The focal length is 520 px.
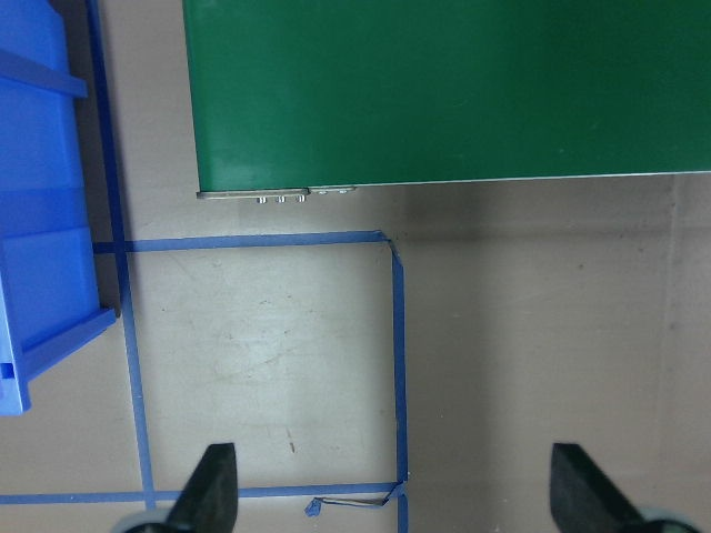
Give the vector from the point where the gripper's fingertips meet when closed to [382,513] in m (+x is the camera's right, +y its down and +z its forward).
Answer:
(0.011, 0.177, 0.331)

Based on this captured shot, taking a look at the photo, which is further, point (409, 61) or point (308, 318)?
point (308, 318)

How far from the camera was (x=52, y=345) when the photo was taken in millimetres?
362

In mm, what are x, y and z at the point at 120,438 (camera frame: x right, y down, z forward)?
(-220, 157, 476)

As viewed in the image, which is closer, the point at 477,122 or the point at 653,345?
the point at 477,122

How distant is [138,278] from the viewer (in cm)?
45.0

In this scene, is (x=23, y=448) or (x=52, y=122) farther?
(x=23, y=448)

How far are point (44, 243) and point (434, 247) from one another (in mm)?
303

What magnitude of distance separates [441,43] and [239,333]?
288 mm

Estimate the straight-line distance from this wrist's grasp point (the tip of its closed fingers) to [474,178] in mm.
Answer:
250

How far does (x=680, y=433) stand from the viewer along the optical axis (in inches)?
18.91

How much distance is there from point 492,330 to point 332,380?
0.15 meters

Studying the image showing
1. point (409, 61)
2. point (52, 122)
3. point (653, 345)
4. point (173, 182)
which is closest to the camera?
point (409, 61)

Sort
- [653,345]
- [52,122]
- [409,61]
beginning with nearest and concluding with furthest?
[409,61] < [52,122] < [653,345]

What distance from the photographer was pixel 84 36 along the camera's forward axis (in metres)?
0.41

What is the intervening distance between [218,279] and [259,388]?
10.6cm

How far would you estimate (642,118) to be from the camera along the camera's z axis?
362mm

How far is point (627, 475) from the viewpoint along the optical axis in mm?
487

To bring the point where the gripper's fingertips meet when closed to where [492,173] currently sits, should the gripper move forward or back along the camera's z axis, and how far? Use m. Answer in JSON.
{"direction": "forward", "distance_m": 0.206}

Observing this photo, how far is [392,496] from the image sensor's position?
0.49m

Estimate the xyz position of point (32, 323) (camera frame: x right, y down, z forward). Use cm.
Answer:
(-22.3, 3.8, 35.3)

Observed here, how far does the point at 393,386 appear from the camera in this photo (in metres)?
0.47

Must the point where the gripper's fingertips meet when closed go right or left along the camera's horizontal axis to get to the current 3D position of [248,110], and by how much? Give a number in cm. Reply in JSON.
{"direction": "left", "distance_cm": 9.0}

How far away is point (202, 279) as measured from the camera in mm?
451

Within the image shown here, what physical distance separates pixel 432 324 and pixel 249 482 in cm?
22.8

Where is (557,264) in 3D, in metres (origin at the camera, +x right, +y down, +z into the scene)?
(0.174, -0.003, 0.451)

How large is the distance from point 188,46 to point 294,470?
0.37 m
